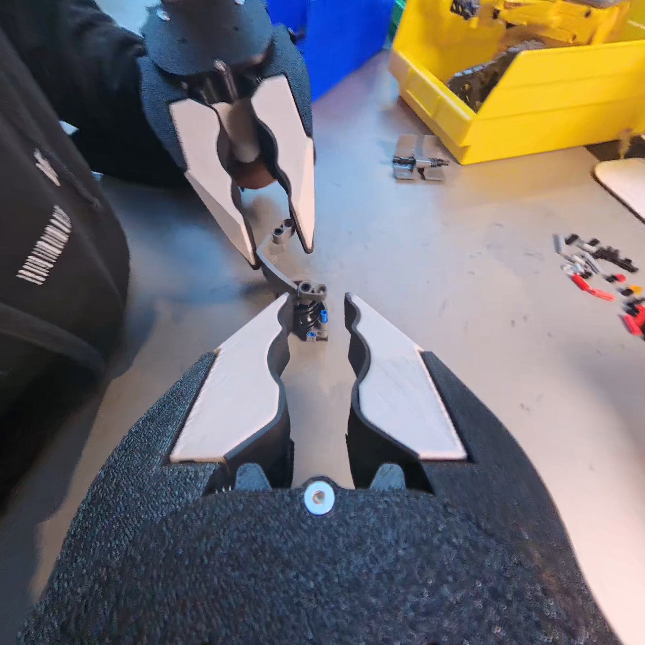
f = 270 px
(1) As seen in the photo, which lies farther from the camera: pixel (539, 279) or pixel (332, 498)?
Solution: pixel (539, 279)
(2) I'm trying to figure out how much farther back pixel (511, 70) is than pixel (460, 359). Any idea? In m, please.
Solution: 0.03 m
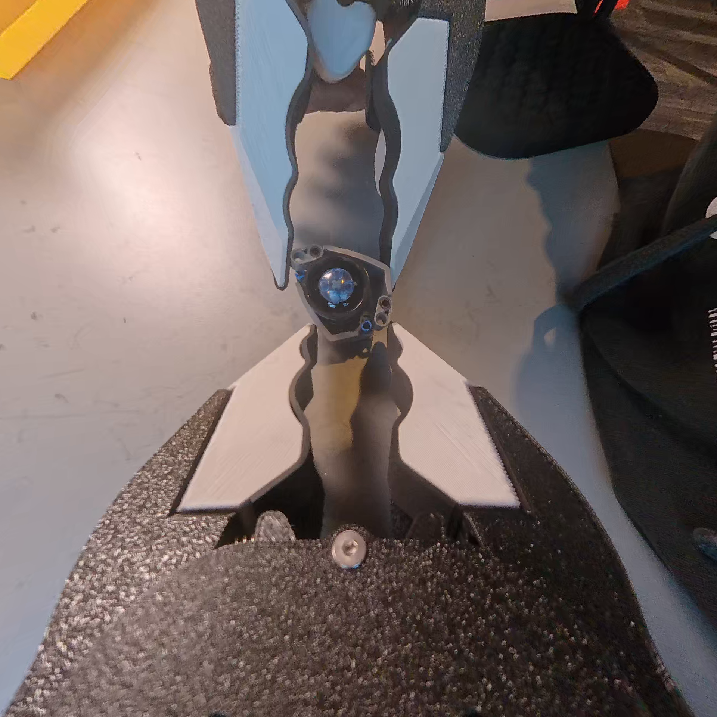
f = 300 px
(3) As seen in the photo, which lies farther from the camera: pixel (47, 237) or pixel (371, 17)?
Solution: pixel (47, 237)
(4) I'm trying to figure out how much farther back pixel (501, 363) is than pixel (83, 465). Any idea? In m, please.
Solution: 0.04 m
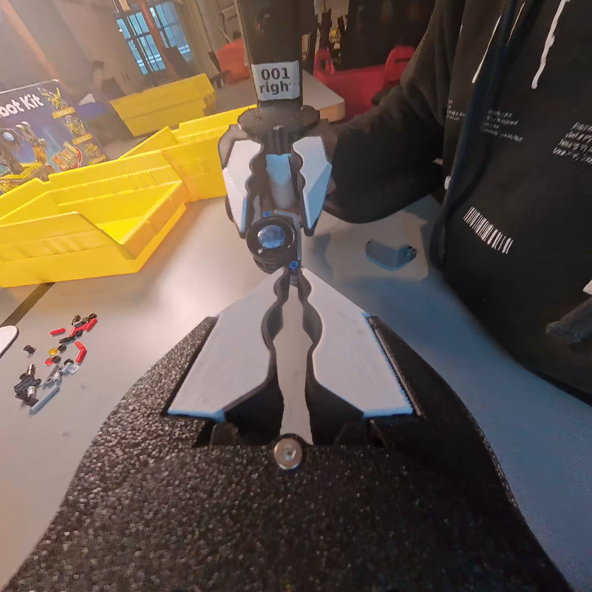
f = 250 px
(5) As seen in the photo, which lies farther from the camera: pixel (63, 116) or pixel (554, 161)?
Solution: pixel (63, 116)
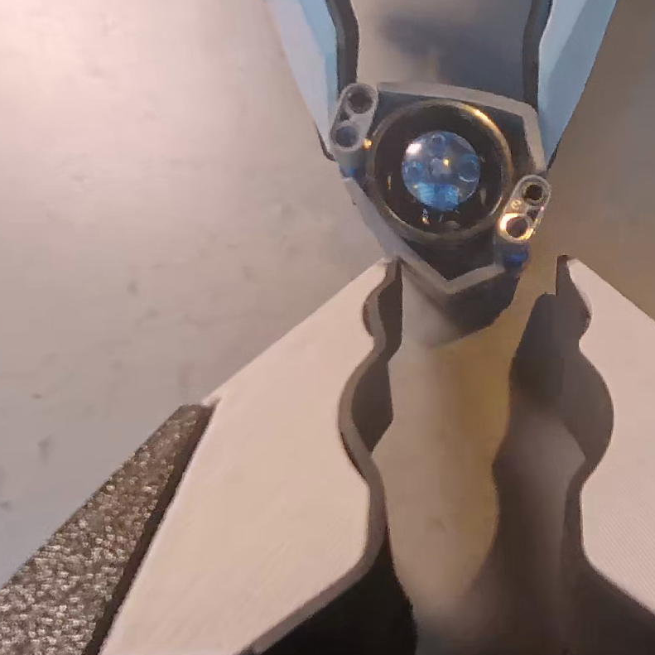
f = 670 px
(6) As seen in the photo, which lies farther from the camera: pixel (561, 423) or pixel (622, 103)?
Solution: pixel (622, 103)
